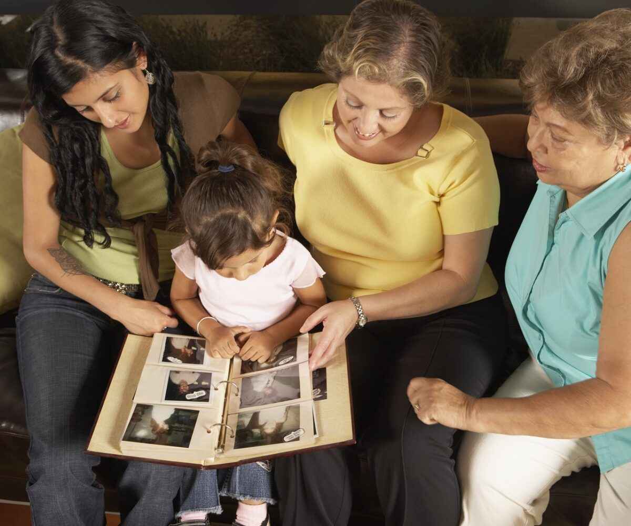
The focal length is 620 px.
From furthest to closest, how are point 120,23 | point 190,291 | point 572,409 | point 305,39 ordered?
1. point 305,39
2. point 190,291
3. point 120,23
4. point 572,409

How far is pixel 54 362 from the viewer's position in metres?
1.66

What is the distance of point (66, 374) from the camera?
1.65 metres

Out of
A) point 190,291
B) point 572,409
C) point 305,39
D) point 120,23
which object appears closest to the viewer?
point 572,409

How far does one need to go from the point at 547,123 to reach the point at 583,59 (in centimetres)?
14

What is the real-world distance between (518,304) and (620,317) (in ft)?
1.40

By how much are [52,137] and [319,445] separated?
1067 mm

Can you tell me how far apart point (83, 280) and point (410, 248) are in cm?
93

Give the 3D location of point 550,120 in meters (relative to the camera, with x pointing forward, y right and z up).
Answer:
(1.21, 0.46, 0.28)

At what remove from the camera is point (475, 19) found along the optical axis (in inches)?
85.7

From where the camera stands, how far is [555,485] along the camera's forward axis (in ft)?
5.04

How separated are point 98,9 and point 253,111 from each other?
0.59 m

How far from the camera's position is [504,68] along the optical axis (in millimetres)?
2229

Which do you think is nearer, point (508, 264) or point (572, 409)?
point (572, 409)

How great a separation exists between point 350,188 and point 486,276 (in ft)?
1.64

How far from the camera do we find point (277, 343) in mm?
1645

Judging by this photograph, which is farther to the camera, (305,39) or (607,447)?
(305,39)

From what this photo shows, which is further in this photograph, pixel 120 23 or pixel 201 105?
pixel 201 105

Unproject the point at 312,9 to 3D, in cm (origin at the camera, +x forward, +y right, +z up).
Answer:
(228, -1, 94)

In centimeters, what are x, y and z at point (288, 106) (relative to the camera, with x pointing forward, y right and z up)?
(178, -8, 45)

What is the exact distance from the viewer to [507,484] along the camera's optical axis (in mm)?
1471

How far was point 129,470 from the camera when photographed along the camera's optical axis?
5.38 feet

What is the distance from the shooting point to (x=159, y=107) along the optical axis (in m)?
1.70
